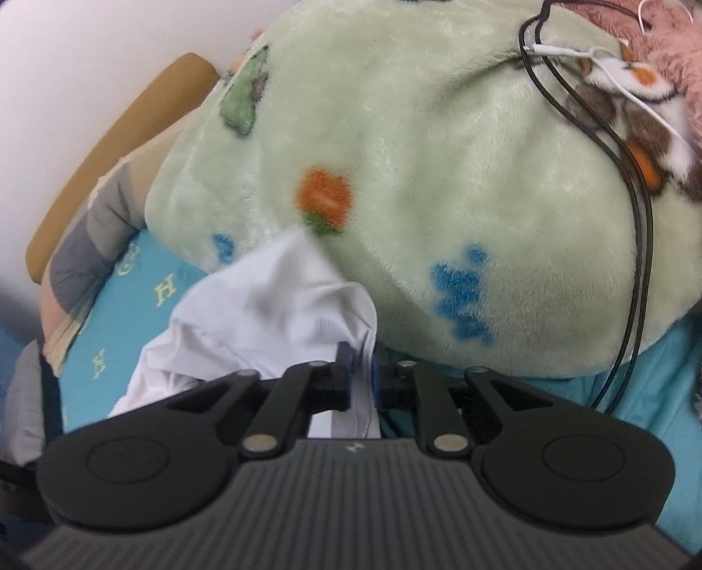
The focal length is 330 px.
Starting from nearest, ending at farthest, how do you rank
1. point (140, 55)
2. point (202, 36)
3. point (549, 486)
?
1. point (549, 486)
2. point (140, 55)
3. point (202, 36)

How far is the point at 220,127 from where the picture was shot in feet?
0.823

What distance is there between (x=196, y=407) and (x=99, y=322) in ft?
2.022

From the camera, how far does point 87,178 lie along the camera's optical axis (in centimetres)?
66.6

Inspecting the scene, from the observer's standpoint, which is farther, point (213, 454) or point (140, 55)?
point (140, 55)

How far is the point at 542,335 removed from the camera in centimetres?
15.3

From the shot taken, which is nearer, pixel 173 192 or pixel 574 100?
pixel 574 100

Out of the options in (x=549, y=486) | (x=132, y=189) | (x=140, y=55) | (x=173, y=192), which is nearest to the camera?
(x=549, y=486)

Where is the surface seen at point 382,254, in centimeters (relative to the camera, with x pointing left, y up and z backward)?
(-1.5, 1.0, -18.5)

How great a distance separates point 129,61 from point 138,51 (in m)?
0.038

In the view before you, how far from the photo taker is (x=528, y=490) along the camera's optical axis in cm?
3.9

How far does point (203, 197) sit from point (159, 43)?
832 millimetres

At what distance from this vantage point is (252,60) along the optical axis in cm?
22.5

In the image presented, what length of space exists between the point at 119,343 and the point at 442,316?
493mm

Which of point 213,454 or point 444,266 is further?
point 444,266

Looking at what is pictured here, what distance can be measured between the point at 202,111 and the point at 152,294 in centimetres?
28.7

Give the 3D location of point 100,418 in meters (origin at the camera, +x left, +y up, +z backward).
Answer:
(0.395, -0.226, -0.347)

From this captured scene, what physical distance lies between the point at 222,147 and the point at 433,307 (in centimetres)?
21.9

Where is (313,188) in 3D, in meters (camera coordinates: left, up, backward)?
(0.026, 0.052, -0.197)

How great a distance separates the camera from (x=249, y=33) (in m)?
0.783

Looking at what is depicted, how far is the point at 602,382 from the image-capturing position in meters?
0.165

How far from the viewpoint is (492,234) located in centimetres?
14.8

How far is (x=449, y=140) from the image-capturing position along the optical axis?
6.05 inches
